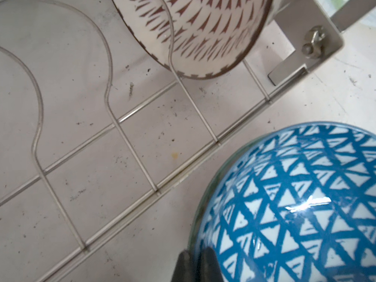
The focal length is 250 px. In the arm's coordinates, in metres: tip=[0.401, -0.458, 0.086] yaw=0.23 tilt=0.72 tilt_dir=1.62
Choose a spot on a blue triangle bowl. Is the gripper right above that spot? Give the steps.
Blue triangle bowl: at (333, 237)
Where the gripper would land: (178, 236)
Offset right in the image ≈ 0.083 m
Offset up in the image ≈ 0.002 m
Image right, in the arm's axes = (cos(yaw), sin(yaw)) = (cos(0.23), sin(0.23)) = (0.974, 0.228)
Image up, in the arm's axes = (-sin(yaw), cos(yaw)) = (-0.228, 0.974)
Move = offset right * image right + offset up * image up = 0.083 * (0.974, 0.228) + 0.002 * (-0.228, 0.974) = (0.080, 0.021) m
Target = tip + move = (0.401, -0.458) + (0.080, 0.021) = (0.481, -0.437) m
Distance to move = sqrt(0.080^2 + 0.021^2) = 0.083 m
Lined up (within 0.02 m)? 0.083 >= 0.02, so no
